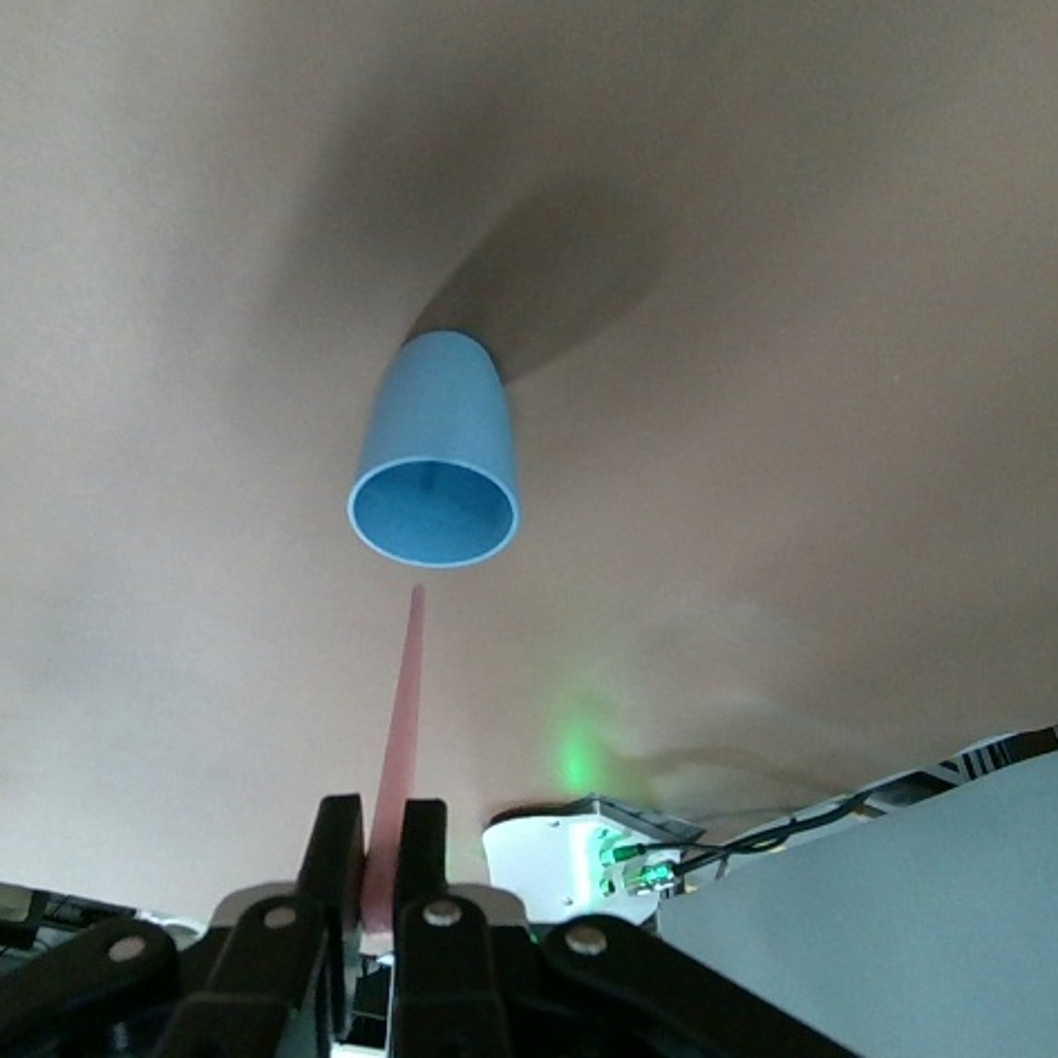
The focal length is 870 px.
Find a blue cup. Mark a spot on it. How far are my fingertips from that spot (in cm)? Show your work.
Where the fingertips would meet: pixel (384, 839), depth ≈ 16.4 cm
Blue cup: pixel (432, 499), depth ≈ 43.4 cm
Ahead = object depth − fingertip depth = 43.4 − 16.4 = 27.0 cm
Right of the fingertips ≈ 0.7 cm
Down from the fingertips ≈ -7.2 cm
Straight-line distance = √(ahead² + right² + down²) = √(27.0² + 0.7² + (-7.2)²) = 28.0 cm
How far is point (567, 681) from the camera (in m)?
0.707
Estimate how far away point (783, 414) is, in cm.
47.1
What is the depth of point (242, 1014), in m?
0.090
